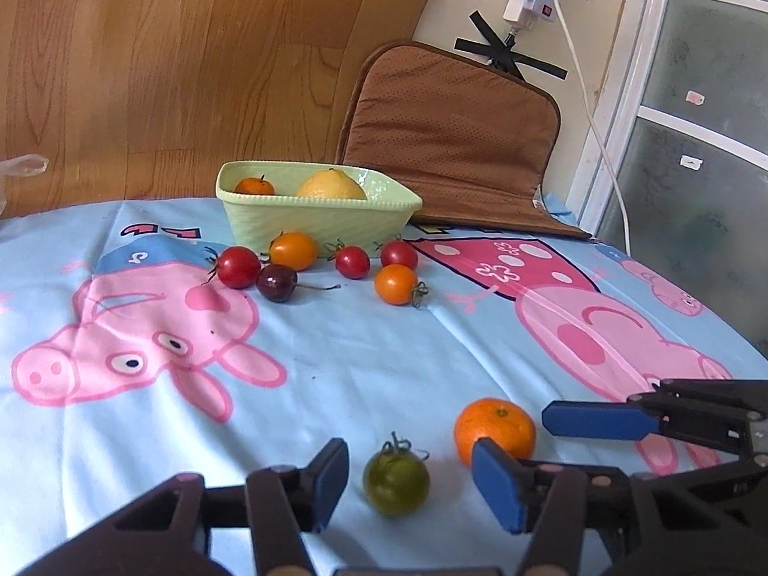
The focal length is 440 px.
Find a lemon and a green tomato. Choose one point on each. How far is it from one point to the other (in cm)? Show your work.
Lemon: pixel (332, 186), depth ≈ 33.7 cm
Green tomato: pixel (396, 481), depth ≈ 15.1 cm
Gap in the image plane ≈ 19.1 cm
Depth gap = 33.7 - 15.1 = 18.6 cm
Distance = √(gap in the image plane² + depth gap²) = √(19.1² + 18.6²) = 26.7 cm
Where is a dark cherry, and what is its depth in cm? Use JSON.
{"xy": [277, 283], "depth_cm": 26.4}
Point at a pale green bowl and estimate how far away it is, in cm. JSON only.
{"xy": [313, 221], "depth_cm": 31.1}
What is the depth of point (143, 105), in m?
0.376
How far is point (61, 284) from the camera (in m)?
0.226
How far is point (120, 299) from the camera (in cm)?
23.3
